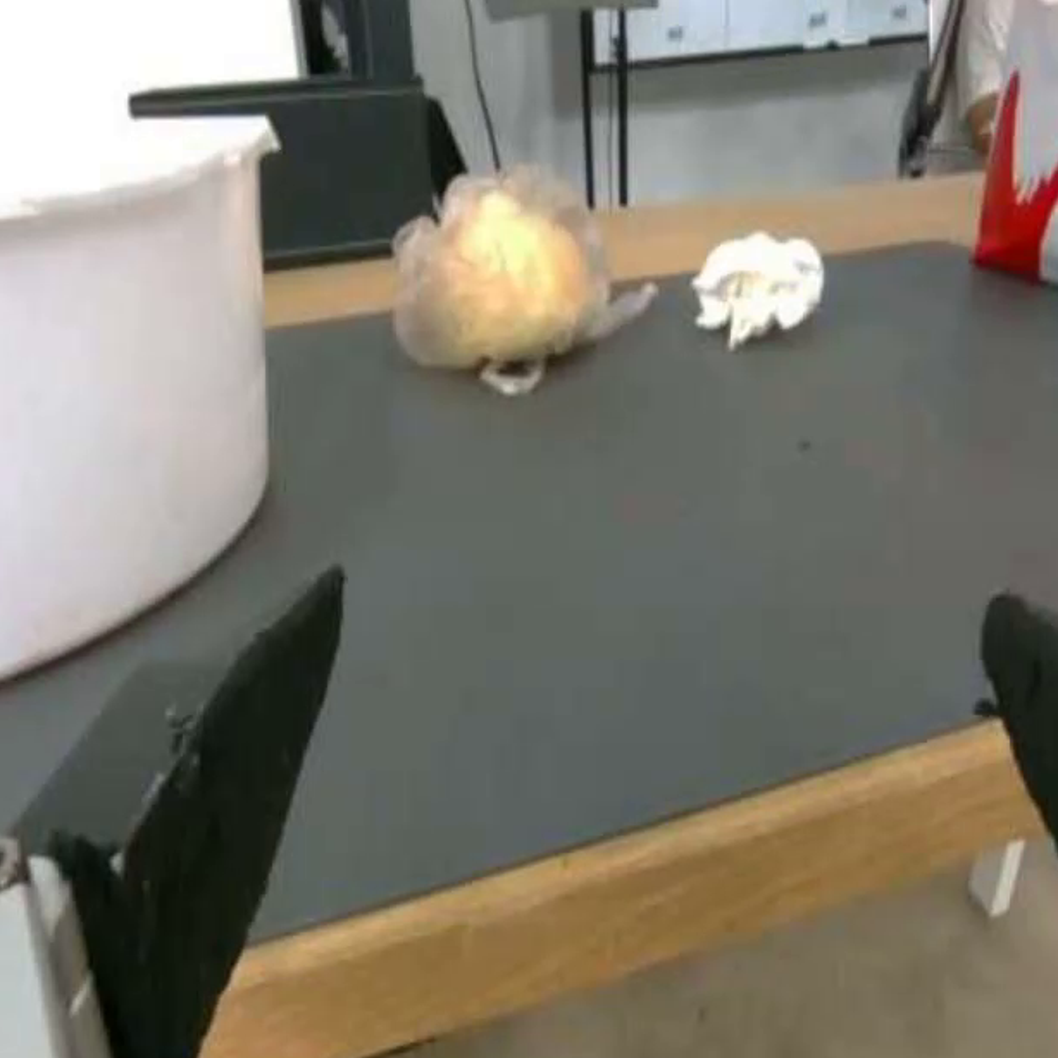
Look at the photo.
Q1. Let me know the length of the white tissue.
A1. 6.2 cm

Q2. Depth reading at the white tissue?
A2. 40.3 cm

